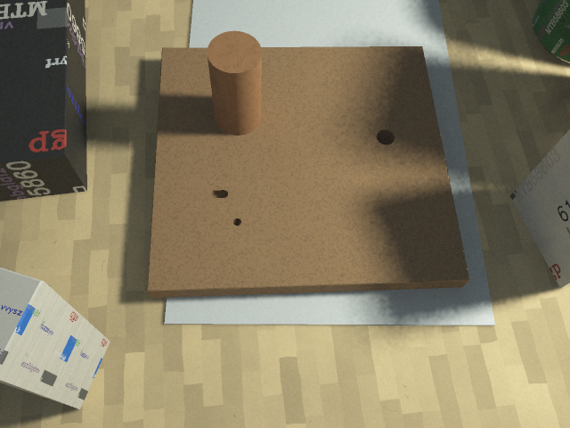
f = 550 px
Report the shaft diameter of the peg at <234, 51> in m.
0.032 m

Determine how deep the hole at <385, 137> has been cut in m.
0.011 m

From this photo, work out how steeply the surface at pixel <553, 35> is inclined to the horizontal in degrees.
90 deg

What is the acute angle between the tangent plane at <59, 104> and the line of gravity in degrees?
90 deg

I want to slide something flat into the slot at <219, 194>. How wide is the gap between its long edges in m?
0.006 m

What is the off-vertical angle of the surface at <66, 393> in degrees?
0 deg

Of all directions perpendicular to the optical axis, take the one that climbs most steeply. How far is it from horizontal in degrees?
26 deg

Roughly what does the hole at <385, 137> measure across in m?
0.012 m

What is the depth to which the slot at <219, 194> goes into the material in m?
0.006 m

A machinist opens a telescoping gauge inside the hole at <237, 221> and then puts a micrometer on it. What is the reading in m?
0.005 m

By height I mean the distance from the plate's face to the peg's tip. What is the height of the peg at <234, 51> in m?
0.063 m

